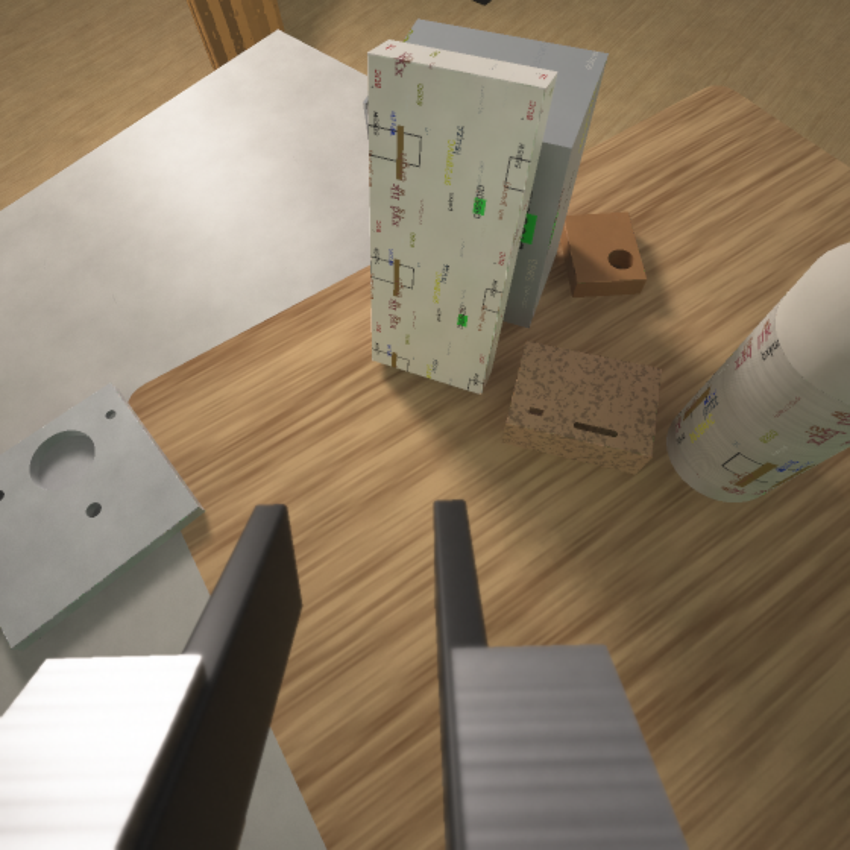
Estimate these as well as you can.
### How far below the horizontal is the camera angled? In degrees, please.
65°

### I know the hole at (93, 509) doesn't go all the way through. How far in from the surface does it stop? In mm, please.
7 millimetres

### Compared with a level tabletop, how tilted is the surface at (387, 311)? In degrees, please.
73°

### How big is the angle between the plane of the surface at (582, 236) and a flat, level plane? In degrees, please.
0°

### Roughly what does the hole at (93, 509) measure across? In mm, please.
9 millimetres

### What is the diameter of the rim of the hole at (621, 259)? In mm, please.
18 millimetres

